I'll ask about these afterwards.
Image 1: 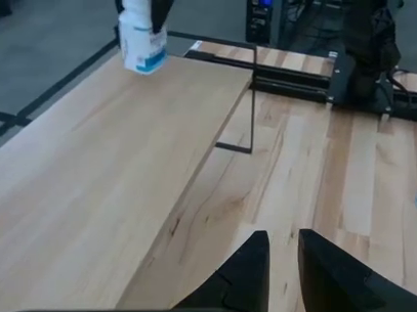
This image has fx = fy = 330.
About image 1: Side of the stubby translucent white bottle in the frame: left.
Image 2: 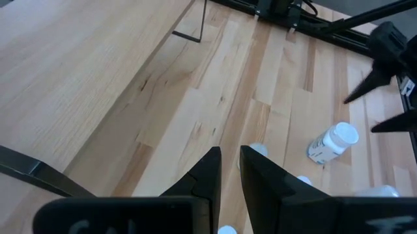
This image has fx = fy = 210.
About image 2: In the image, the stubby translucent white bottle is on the right.
